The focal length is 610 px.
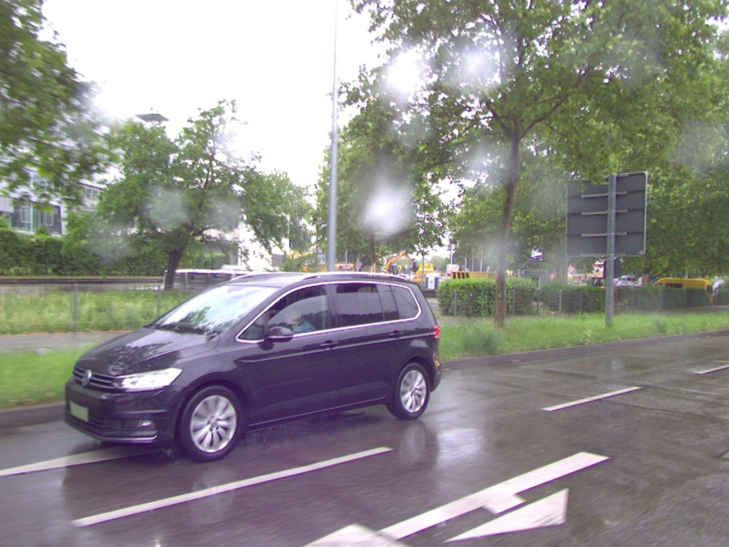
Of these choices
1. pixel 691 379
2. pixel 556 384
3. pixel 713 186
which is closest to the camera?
pixel 556 384

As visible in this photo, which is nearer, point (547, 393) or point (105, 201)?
point (547, 393)

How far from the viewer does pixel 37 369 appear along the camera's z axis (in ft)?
23.0

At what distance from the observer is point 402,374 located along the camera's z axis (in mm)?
6995

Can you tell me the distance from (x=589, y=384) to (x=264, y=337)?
654 centimetres

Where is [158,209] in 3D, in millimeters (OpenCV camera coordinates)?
(-8146, -2450, 23287)

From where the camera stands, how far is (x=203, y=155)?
996 inches

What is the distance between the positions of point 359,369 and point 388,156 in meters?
12.4

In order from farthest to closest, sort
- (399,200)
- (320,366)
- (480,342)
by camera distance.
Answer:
(399,200), (480,342), (320,366)

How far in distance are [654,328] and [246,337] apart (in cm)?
1795

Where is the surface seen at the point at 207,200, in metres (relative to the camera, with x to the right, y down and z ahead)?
(-6.66, -2.98, 25.10)

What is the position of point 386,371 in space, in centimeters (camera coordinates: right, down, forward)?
(23, 105, 682)

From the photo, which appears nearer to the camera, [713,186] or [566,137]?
[566,137]

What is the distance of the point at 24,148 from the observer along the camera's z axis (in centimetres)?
966

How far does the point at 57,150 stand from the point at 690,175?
3192 centimetres

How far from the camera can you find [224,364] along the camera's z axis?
16.9 feet

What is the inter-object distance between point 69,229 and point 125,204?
4613mm

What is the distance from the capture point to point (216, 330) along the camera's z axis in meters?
5.39

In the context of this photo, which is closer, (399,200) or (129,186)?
(129,186)

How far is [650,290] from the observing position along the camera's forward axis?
44925 millimetres

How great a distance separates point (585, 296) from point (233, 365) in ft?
116

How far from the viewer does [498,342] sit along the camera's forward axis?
43.4ft

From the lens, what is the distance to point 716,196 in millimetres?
34405
